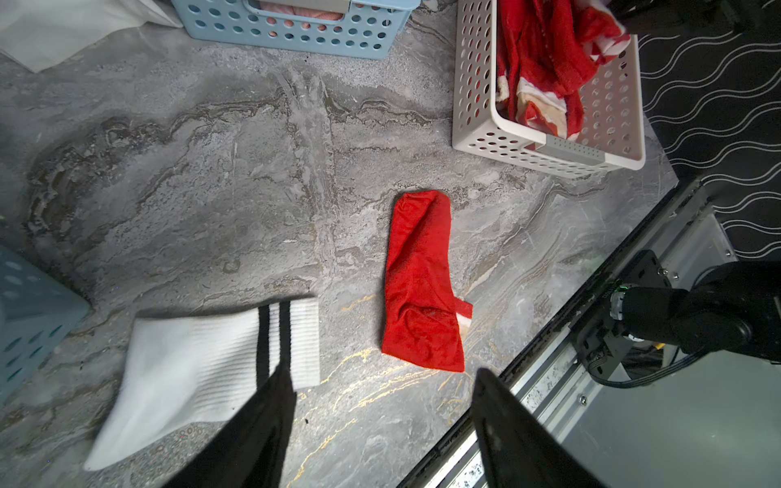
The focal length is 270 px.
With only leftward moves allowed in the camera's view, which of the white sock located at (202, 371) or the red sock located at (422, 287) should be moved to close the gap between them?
The red sock
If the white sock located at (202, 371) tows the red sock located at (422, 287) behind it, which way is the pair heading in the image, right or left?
Left
